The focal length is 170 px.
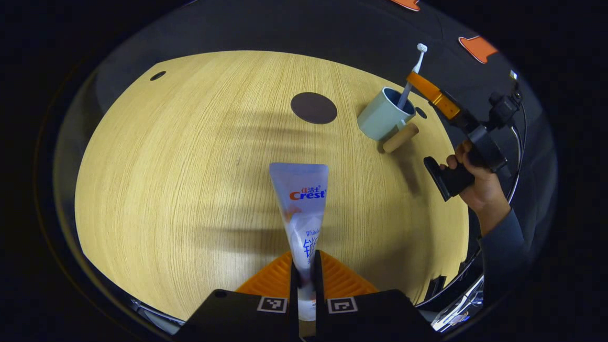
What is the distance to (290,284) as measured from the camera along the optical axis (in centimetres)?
7.9

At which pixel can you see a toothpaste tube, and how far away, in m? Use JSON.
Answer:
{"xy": [300, 209], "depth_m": 0.103}

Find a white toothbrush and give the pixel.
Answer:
[409,85]

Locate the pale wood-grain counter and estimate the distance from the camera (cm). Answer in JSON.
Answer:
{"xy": [181, 172], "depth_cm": 21.7}

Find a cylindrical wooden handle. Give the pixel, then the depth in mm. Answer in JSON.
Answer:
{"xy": [400, 138], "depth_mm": 258}

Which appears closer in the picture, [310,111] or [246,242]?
[246,242]

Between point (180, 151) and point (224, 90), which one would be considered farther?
point (224, 90)

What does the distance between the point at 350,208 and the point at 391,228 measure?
97 millimetres

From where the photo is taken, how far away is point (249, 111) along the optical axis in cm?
29.2

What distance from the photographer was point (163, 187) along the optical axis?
19.9cm

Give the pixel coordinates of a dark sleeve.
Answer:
[501, 240]

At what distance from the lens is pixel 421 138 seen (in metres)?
0.390

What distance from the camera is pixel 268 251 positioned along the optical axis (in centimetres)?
20.2

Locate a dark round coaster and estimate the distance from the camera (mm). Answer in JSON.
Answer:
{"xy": [314, 108], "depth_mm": 329}

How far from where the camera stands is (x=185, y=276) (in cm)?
15.3

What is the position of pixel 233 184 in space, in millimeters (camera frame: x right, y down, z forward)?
(-104, 22, 230)

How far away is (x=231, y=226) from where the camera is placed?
20.5cm

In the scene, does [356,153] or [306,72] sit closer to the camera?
[356,153]

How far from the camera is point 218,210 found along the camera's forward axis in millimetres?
210

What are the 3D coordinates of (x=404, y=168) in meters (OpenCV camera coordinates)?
(0.218, -0.010, 0.321)

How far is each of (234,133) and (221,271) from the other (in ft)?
0.814

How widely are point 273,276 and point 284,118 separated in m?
0.287

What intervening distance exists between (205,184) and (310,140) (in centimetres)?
19.4
